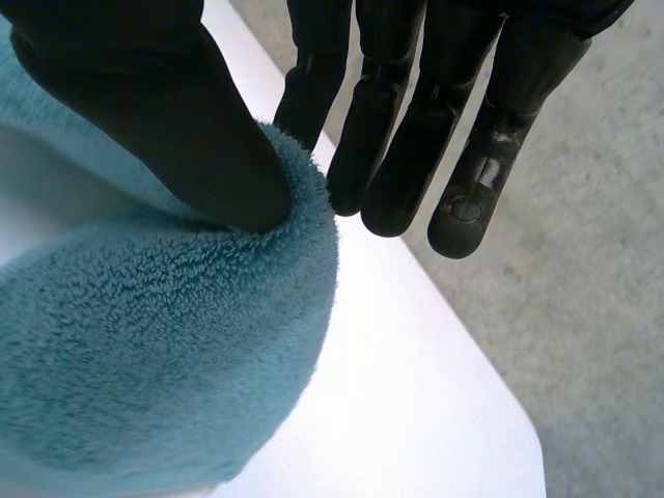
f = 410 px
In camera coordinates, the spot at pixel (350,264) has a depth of 50 cm.
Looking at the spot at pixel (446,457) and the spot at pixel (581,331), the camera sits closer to the spot at pixel (446,457).
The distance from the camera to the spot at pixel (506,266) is 61 cm.
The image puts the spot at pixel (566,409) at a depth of 61 cm.
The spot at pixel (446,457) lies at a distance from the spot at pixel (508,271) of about 32 cm.
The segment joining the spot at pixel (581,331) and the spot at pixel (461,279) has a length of 18 cm.
